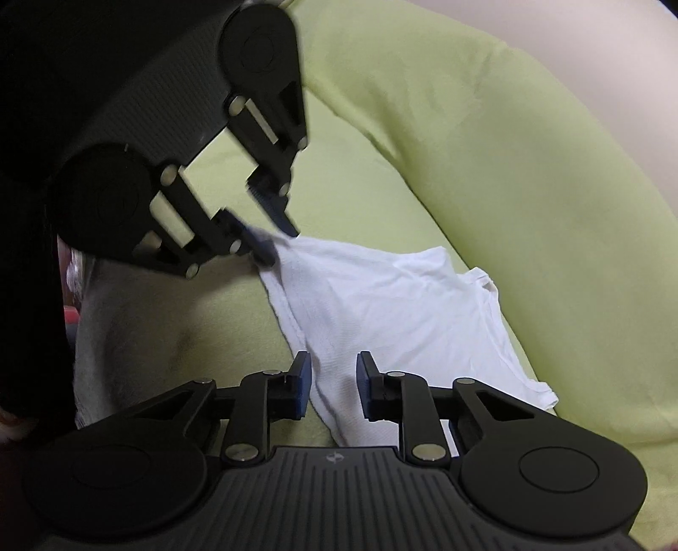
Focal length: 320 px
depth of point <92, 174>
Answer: 7.4 cm.
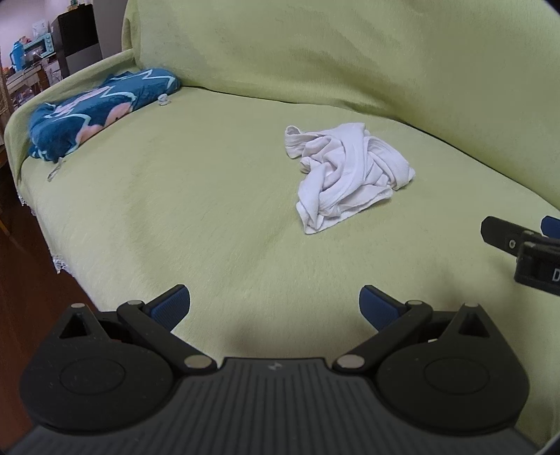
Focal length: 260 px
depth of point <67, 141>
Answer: 42.6 cm.
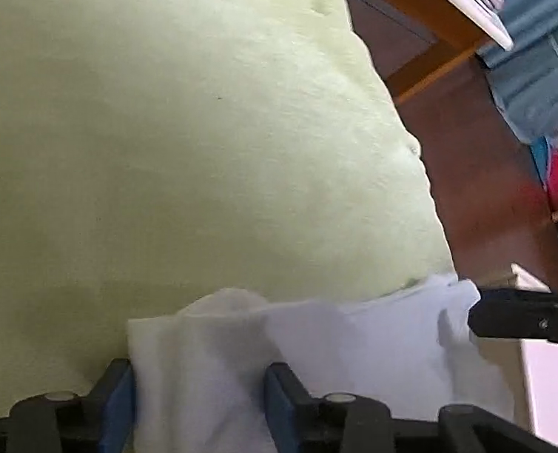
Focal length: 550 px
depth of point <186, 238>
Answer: 17.6 cm.
